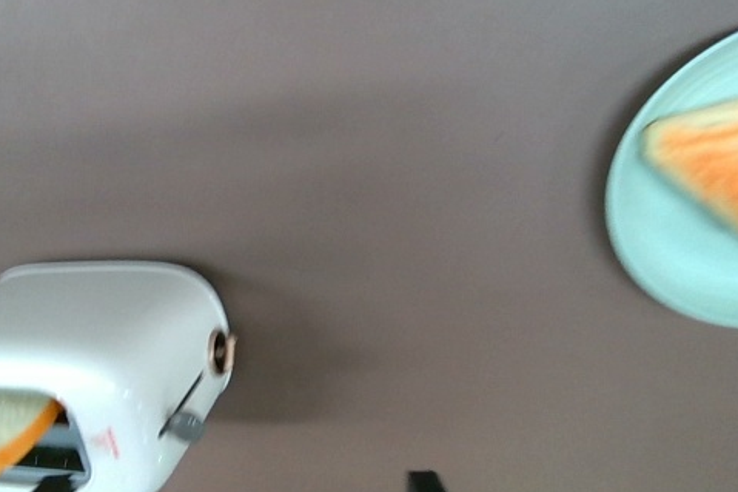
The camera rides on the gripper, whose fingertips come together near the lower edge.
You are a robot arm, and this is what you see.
Q1. What three-part shift, in the hand's frame, reaches the green plate at (686, 258)? Measure in millimetres. Positive means right and up and forward.
A1. (+280, +28, +249)

